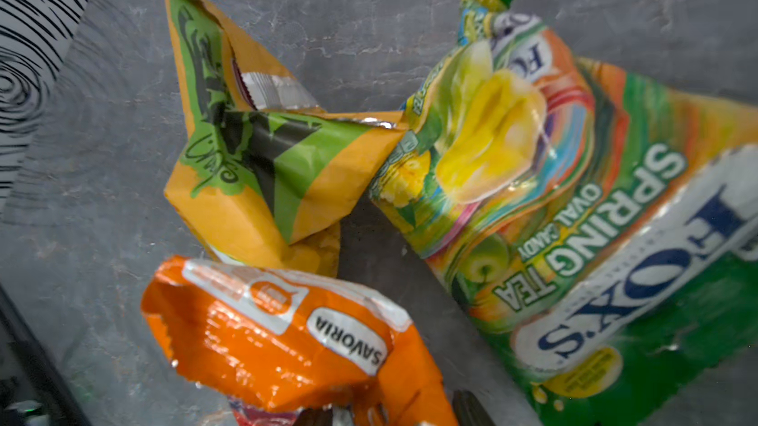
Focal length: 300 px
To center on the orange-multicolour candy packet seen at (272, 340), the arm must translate left.
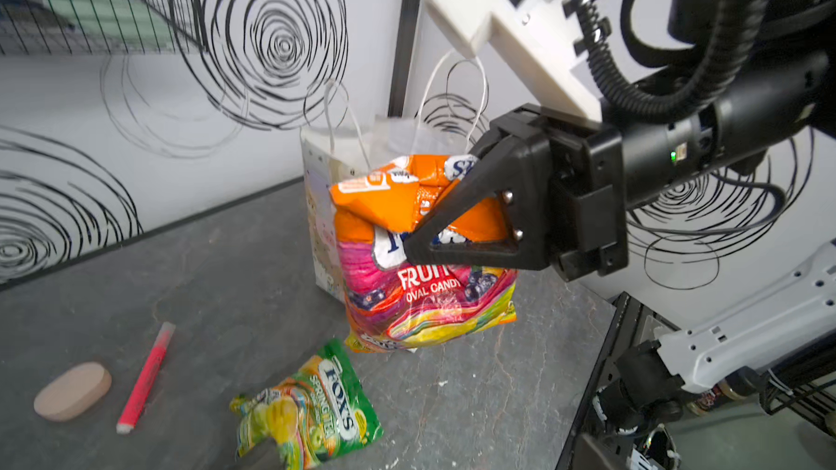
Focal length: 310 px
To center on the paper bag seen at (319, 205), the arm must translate left.
